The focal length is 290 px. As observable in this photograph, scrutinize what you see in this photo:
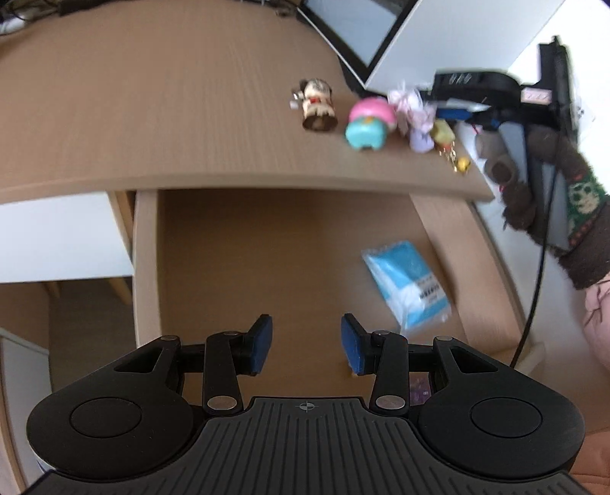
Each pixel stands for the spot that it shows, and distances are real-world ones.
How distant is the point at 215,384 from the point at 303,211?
31.1 centimetres

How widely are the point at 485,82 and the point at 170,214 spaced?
0.361 meters

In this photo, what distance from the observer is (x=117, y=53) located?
226mm

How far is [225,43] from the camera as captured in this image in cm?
30.5

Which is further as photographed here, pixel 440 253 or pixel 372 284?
pixel 440 253

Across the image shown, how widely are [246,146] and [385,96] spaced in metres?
0.233

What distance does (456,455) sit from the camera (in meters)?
0.038

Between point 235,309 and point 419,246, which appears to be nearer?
point 235,309

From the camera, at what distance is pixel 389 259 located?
347 millimetres

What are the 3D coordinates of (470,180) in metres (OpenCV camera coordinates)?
(0.235, -0.095, 0.354)

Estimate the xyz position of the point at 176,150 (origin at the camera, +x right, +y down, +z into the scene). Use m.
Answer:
(-0.099, -0.072, 0.192)

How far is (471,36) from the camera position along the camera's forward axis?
248 millimetres

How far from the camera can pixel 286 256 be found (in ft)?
1.068

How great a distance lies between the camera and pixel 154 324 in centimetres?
16.4

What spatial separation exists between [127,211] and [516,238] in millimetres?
491

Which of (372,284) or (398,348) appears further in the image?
(372,284)

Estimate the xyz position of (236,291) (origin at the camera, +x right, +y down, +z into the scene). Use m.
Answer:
(-0.071, 0.046, 0.283)

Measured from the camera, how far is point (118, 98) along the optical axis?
0.195 metres

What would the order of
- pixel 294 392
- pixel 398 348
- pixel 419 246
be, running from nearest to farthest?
pixel 398 348
pixel 294 392
pixel 419 246

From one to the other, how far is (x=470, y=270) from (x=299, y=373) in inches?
11.56

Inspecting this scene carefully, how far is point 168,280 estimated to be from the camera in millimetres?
263

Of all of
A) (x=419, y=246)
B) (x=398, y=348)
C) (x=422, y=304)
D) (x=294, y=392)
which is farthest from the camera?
(x=419, y=246)

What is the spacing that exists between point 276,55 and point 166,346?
0.384 m
